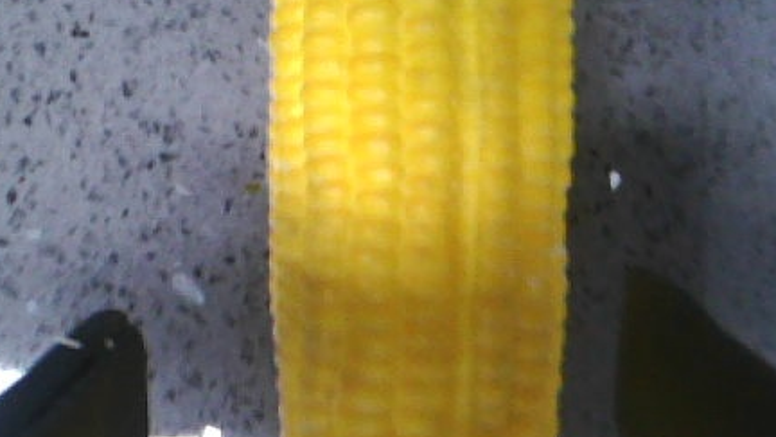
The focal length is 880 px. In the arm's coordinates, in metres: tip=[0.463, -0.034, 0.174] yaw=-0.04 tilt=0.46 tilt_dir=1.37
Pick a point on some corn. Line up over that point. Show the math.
Corn: at (423, 101)
Spot straight below the gripper: (387, 355)
Gap right in the picture ≈ 0.006 m
Gap up in the picture ≈ 0.037 m
Picture right, in the arm's axes = (cos(yaw), sin(yaw)) = (cos(-0.04), sin(-0.04)) = (0.999, -0.040)
Picture up, in the arm's axes = (-sin(yaw), cos(yaw)) = (0.040, 0.999)
Move = gap right × picture right + gap up × picture up = 0.006 × (0.999, -0.040) + 0.037 × (0.040, 0.999) = (0.007, 0.037) m
Target = tip + move = (0.463, -0.034) + (0.007, 0.037) = (0.470, 0.003) m
Length of the move = √(0.007² + 0.037²) = 0.038 m
Lined up before the move (within 0.02 m)? 0.038 ≥ 0.02, so no
